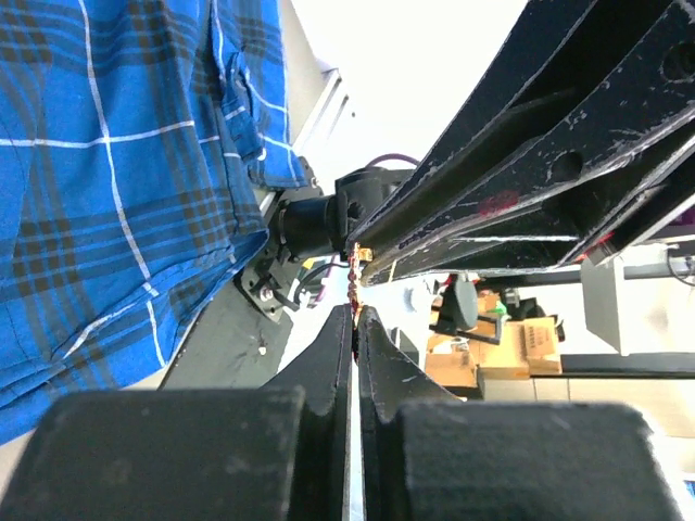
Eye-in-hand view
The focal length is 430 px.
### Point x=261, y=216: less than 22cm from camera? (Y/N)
N

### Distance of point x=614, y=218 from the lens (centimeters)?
13.5cm

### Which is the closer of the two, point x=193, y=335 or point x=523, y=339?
Point x=193, y=335

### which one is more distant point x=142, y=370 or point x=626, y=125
Point x=142, y=370

